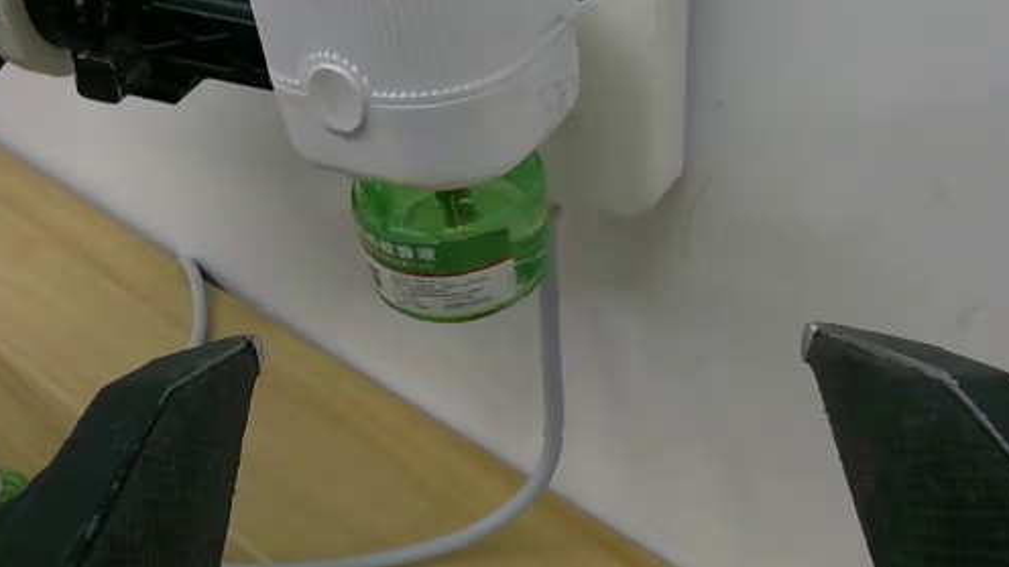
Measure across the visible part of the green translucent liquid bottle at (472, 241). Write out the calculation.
Physical span: about 4.4 cm
Edges: (367, 258), (547, 230)
Span in the image = sqrt((547 - 367)^2 + (258 - 230)^2) = 182 px
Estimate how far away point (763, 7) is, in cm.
20.5
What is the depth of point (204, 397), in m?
0.084
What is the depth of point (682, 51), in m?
0.212
